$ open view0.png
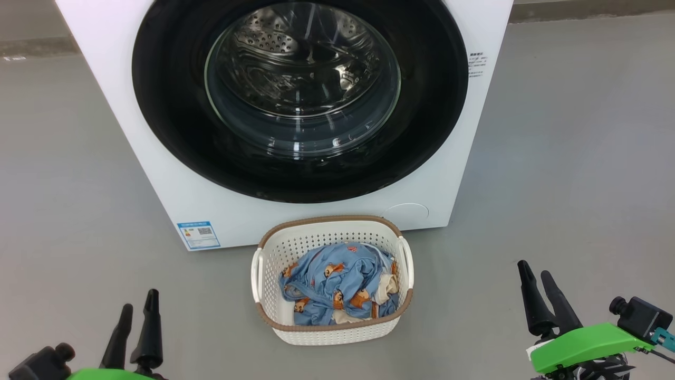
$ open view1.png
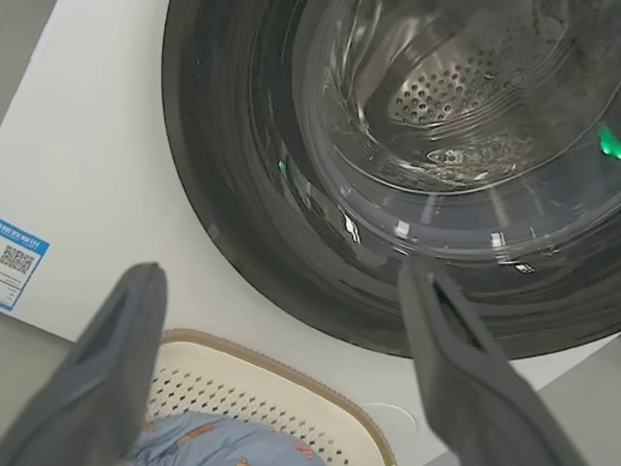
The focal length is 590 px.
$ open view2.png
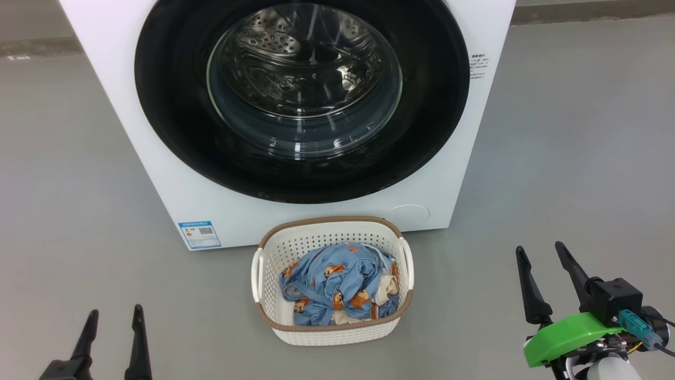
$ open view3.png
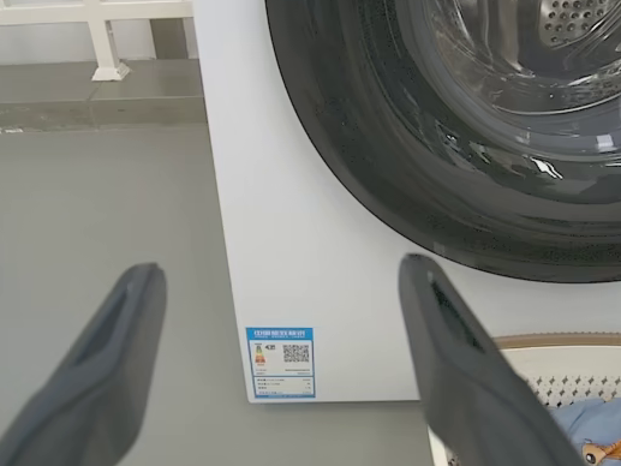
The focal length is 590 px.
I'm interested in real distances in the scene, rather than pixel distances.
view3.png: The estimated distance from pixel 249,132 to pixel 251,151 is 17 mm.
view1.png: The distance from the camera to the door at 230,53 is 372 mm.
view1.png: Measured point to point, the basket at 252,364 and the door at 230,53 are 317 mm apart.
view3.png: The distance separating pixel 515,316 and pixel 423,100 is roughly 243 mm.
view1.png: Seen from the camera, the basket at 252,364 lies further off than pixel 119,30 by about 195 mm.
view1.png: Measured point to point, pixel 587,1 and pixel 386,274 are 256 mm apart.
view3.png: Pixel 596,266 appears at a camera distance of 481 mm.
